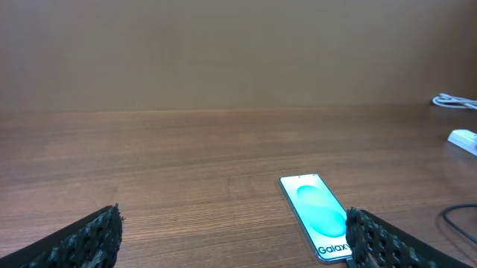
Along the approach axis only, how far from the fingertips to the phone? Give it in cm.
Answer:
Roughly 17.7 cm ahead of the tips.
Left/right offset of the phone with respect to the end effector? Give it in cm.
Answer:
Probably 11.2 cm right.
